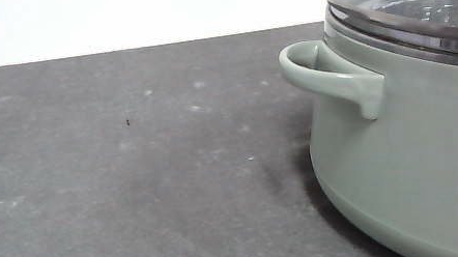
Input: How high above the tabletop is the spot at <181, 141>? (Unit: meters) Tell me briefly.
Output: The spot at <181, 141> is 0.000 m above the tabletop.
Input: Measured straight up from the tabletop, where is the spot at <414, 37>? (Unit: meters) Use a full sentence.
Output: Measured up from the tabletop, the spot at <414, 37> is at 0.142 m.
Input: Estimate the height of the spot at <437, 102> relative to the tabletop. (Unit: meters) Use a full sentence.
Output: Measured up from the tabletop, the spot at <437, 102> is at 0.115 m.
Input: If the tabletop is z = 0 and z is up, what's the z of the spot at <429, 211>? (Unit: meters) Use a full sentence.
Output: Relative to the tabletop, the height of the spot at <429, 211> is 0.058 m.
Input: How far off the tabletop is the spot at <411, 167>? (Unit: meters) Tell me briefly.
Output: The spot at <411, 167> is 0.079 m above the tabletop.
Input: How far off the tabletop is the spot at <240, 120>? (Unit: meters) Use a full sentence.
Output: Relative to the tabletop, the height of the spot at <240, 120> is 0.000 m.
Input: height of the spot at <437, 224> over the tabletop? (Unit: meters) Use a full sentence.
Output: Relative to the tabletop, the height of the spot at <437, 224> is 0.051 m.
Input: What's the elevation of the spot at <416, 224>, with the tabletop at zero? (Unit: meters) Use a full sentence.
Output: Measured up from the tabletop, the spot at <416, 224> is at 0.047 m.
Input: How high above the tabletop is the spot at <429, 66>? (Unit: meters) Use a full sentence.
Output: Relative to the tabletop, the height of the spot at <429, 66> is 0.131 m.
